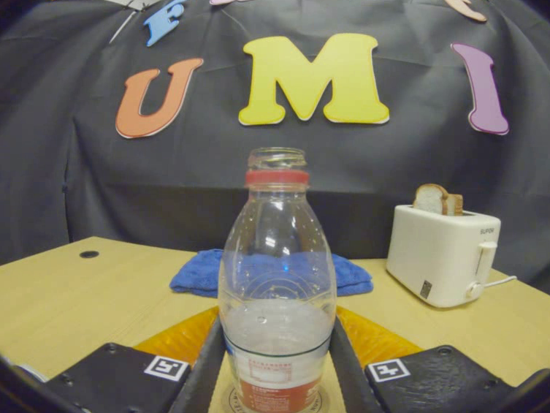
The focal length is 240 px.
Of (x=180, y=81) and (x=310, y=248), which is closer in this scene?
(x=310, y=248)

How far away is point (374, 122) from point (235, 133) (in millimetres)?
328

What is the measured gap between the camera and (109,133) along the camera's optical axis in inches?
25.23

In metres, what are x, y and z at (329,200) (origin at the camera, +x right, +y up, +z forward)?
(0.119, 0.014, 0.502)

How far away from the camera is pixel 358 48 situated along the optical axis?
1.426 ft

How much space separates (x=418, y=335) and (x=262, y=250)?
11.36 inches

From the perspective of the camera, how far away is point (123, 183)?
626 millimetres

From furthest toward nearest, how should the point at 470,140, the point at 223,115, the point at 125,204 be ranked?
the point at 125,204 > the point at 223,115 > the point at 470,140

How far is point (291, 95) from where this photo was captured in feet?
1.628

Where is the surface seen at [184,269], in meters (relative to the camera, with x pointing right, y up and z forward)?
(-0.169, -0.133, 0.398)

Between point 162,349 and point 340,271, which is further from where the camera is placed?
point 340,271

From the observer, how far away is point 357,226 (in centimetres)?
50.7

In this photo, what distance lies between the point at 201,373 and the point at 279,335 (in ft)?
0.134

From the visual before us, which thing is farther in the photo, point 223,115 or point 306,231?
point 223,115

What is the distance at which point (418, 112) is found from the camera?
416 mm

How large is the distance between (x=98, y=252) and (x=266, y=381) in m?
0.638

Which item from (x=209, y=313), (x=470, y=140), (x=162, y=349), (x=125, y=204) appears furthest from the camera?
(x=125, y=204)

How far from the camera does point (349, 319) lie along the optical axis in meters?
0.113

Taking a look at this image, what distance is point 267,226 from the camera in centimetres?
10.1

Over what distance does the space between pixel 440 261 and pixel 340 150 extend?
1.070ft

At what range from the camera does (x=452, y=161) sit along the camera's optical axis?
1.348 feet

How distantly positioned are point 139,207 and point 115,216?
14.0 centimetres

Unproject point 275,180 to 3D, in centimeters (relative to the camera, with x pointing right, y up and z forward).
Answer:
(0.0, 1.3, 10.3)
